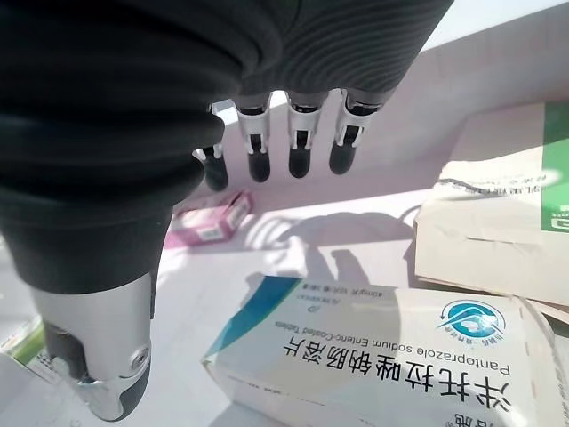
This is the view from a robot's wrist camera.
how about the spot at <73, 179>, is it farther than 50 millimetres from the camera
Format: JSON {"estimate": false}
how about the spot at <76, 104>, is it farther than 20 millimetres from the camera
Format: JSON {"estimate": true}
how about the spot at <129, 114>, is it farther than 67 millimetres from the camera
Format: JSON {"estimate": false}
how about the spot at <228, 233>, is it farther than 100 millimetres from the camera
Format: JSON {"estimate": true}
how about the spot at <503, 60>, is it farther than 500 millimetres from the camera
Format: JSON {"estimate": false}
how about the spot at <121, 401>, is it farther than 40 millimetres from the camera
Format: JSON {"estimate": true}
